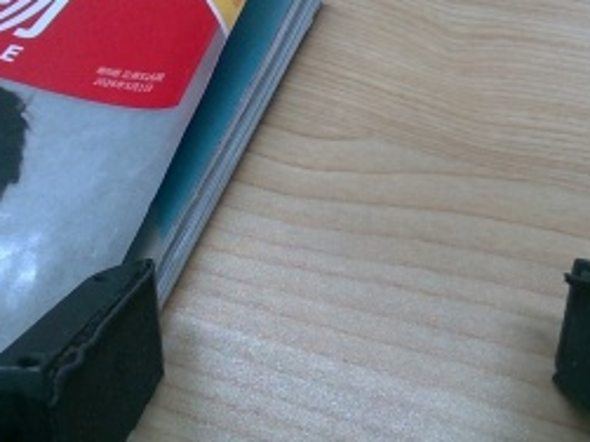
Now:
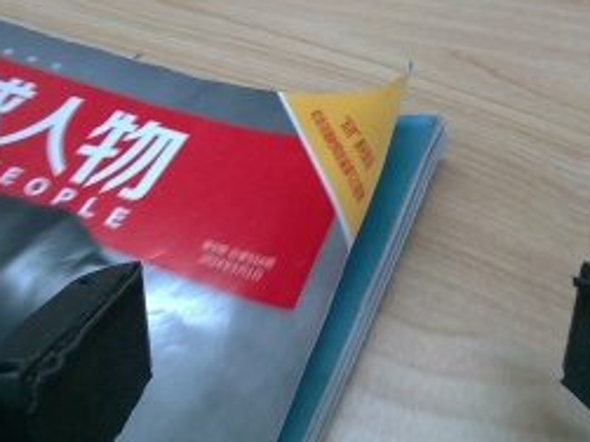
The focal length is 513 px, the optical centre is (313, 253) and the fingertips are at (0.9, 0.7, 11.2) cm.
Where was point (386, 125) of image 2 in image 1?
out of view
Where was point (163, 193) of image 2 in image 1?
[57, 32]
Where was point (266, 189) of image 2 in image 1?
[159, 25]
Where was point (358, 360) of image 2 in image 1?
[244, 163]
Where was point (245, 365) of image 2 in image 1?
[134, 157]
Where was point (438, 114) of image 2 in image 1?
out of view
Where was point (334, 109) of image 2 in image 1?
out of view
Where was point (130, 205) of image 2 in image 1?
[25, 43]
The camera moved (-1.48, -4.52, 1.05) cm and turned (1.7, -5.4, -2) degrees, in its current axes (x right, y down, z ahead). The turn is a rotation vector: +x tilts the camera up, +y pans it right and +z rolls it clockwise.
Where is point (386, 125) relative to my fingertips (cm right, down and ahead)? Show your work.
Match in image 1: out of view, so can't triangulate
Estimated depth ~ 13.7 cm
Right of the camera = (x - centre x) * depth / focal length = (386 - 313) * 13.7 / 513 = 1.9 cm
Down from the camera = (y - centre y) * depth / focal length = (125 - 253) * 13.7 / 513 = -3.4 cm
Offset = (right, down, depth) - fingertips = (1.9, -3.4, 13.7) - (0.9, 0.7, 11.2) = (1.0, -4.1, 2.5) cm
Would the fingertips close on that exact spot? no
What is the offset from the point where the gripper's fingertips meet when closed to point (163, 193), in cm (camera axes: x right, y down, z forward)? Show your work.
Match in image 1: (57, 32)
Lens distortion: small
With the camera's turn undone = (57, 32) rotated by (-1.7, 5.4, 2) degrees = (125, 51)
Disparity in y = 51 - 193 = -142 px
Pixels from centre = 51 - 253 = -202 px
Depth = (focal length * move down - pixels from centre * move ahead) / disparity = (513 * (-4.52) - (-202) * 1.05) / (-142) = (-2318.76 - (-212.1)) / (-142) = -2106.66 / (-142) = 14.8 cm
Right of the camera = (x - centre x) * depth / focal length = (163 - 313) * 14.8 / 513 = -4.3 cm
Down from the camera = (y - centre y) * depth / focal length = (193 - 253) * 14.8 / 513 = -1.7 cm
Offset = (right, down, depth) - fingertips = (-4.3, -1.7, 14.8) - (0.9, 0.7, 11.2) = (-5.2, -2.4, 3.6) cm
Would the fingertips close on that exact spot? no
